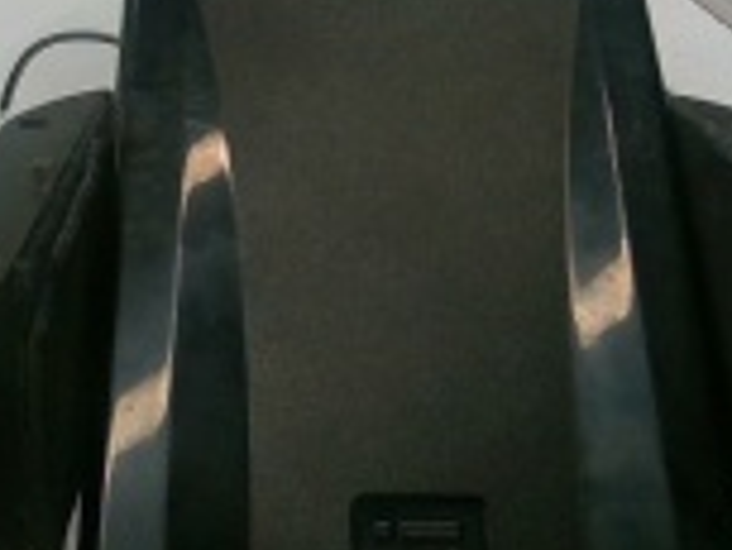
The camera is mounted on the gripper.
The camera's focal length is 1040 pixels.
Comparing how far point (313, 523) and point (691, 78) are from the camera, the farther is point (691, 78).
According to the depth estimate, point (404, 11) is 8.6 centimeters from the camera.
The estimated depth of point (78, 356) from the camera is 7.5 centimeters.
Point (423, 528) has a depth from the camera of 7.2 centimeters.
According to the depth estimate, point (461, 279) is 7.9 centimeters from the camera.
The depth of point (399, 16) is 8.6 centimeters.
